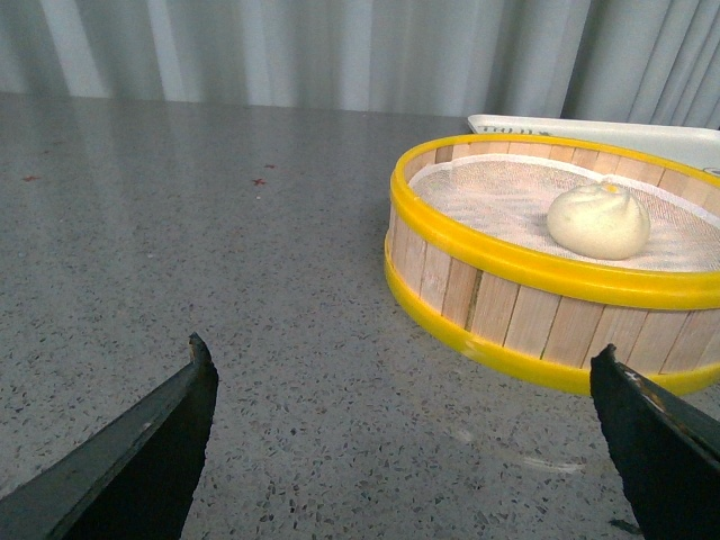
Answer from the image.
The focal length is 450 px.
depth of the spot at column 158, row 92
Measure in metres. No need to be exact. 0.73m
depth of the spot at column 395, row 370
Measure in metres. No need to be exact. 0.22m
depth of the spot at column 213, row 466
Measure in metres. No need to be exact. 0.17m
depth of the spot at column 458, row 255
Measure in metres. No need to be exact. 0.21m
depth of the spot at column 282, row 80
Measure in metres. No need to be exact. 0.71m
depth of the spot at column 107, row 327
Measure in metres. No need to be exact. 0.24m
